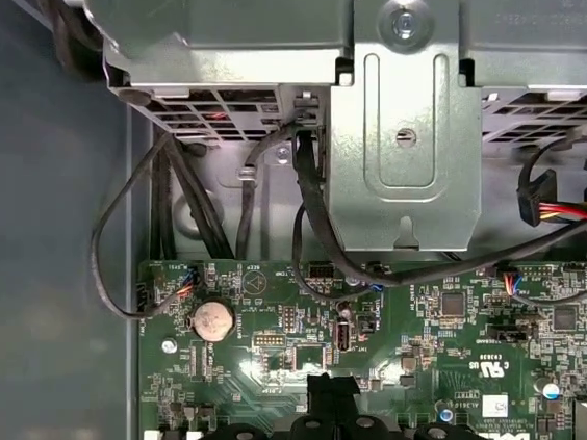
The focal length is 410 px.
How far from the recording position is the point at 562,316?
0.205 metres

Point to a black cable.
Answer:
(316,227)

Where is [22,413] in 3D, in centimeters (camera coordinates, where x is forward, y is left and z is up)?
(13.0, 8.6, -6.2)

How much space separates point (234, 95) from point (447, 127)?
0.237 ft

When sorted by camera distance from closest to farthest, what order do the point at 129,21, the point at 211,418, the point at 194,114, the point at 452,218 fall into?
1. the point at 129,21
2. the point at 452,218
3. the point at 194,114
4. the point at 211,418

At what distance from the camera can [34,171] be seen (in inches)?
5.41

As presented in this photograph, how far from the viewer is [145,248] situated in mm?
222

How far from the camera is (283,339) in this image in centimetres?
21.1

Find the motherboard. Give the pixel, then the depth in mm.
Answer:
(431, 340), 208 mm

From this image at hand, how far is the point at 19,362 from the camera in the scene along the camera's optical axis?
0.422 feet

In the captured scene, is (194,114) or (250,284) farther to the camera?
(250,284)

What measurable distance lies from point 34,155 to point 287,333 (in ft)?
0.446

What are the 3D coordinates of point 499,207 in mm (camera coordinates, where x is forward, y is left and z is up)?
(222, -113, 7)

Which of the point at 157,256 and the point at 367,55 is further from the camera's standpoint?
the point at 157,256

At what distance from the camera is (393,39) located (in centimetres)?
13.0

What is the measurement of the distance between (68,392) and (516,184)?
0.773 ft

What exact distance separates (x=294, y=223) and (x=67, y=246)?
0.111m

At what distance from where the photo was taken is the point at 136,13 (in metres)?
0.093

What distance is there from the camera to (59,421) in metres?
0.150
